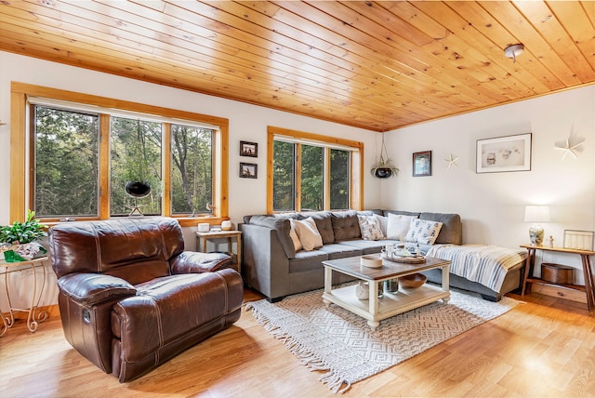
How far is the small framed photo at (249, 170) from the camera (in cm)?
392.0
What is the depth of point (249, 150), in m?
3.904
